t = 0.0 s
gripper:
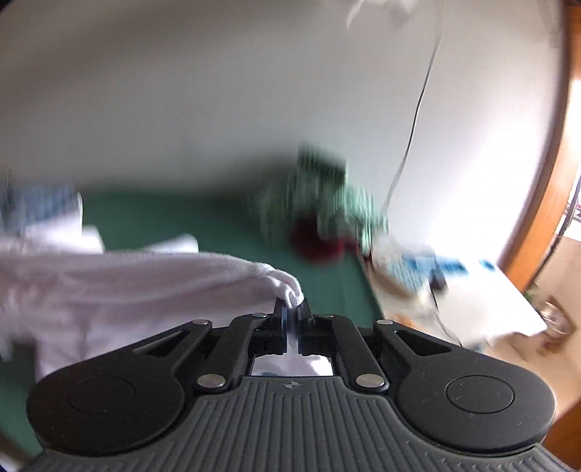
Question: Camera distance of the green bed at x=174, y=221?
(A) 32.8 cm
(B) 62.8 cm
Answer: (B) 62.8 cm

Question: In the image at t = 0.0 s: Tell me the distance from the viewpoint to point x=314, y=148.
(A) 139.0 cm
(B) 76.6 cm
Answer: (B) 76.6 cm

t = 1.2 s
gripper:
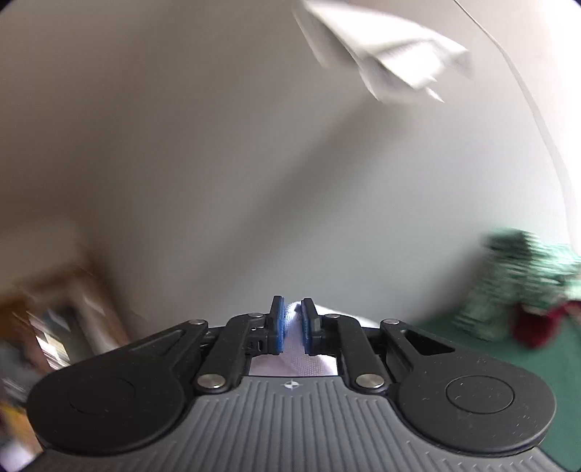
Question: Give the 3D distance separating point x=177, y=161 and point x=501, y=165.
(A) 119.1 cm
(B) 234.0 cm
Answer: (A) 119.1 cm

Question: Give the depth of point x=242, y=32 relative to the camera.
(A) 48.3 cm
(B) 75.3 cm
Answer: (B) 75.3 cm

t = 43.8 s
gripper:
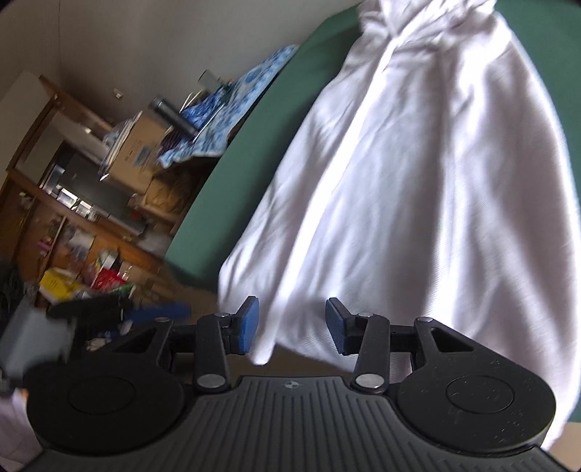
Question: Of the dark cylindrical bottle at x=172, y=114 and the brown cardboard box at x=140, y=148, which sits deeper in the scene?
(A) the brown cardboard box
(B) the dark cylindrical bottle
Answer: (A) the brown cardboard box

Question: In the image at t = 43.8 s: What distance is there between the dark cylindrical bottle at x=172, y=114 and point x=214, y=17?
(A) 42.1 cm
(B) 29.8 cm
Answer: (A) 42.1 cm

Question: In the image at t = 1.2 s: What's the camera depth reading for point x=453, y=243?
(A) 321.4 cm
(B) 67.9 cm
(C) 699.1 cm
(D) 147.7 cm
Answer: (B) 67.9 cm

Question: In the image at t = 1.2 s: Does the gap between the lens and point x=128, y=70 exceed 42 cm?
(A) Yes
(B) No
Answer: (A) Yes

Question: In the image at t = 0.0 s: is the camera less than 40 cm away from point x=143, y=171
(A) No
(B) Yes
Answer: (A) No

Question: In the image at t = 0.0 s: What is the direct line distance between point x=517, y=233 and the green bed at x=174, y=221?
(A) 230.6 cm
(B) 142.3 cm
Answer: (B) 142.3 cm

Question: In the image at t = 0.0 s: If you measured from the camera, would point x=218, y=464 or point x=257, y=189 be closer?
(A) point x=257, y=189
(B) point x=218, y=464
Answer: (B) point x=218, y=464

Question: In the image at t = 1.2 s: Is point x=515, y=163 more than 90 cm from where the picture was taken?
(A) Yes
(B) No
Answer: (B) No

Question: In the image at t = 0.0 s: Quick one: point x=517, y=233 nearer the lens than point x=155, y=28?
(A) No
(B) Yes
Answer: (A) No

